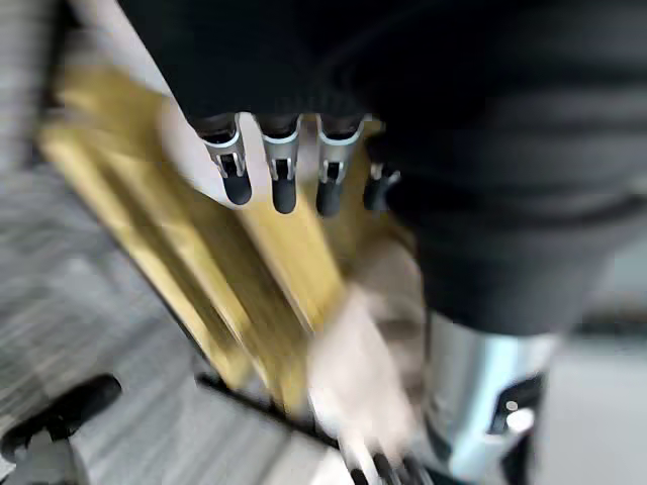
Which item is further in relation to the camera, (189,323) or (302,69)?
(189,323)

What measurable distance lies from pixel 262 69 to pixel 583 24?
6.1 centimetres

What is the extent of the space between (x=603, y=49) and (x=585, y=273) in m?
0.057

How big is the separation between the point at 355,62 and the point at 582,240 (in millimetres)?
65

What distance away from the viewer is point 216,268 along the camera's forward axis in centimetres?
47.0

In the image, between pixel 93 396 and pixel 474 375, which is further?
pixel 93 396

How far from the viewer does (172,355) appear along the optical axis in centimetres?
68.2

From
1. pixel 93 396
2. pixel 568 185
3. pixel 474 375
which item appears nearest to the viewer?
pixel 568 185

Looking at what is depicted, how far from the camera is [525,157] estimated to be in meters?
0.063

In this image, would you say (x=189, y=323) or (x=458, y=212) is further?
(x=189, y=323)

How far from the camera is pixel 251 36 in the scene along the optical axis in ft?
0.221

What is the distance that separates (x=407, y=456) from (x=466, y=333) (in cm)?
11.8

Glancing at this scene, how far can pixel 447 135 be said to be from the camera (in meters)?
0.068

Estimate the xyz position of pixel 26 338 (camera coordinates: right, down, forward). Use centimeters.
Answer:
(-49.4, 12.5, 50.7)

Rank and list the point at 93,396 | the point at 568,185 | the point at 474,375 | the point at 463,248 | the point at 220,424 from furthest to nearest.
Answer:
the point at 220,424
the point at 93,396
the point at 474,375
the point at 463,248
the point at 568,185

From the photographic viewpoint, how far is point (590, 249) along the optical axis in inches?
2.94

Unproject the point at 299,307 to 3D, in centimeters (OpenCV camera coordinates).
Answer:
(-3.6, 5.2, 35.9)

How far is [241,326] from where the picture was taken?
1.635ft

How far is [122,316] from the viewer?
0.616 meters

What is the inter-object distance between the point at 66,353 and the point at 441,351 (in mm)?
663

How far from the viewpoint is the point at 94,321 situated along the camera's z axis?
22.86 inches

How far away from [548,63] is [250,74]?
0.061 metres

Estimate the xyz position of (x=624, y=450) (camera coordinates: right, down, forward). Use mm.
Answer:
(289, 186, 308)
